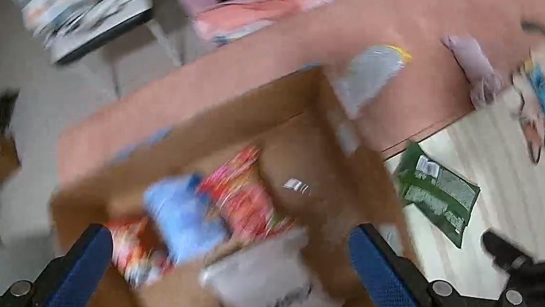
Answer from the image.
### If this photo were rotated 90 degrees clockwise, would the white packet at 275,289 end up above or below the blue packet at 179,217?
Below.

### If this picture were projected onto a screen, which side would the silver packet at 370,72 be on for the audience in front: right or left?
Right.

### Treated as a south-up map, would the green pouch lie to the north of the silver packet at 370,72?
Yes.

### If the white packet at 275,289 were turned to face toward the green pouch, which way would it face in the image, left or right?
Right.

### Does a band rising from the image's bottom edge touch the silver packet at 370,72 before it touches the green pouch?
No.

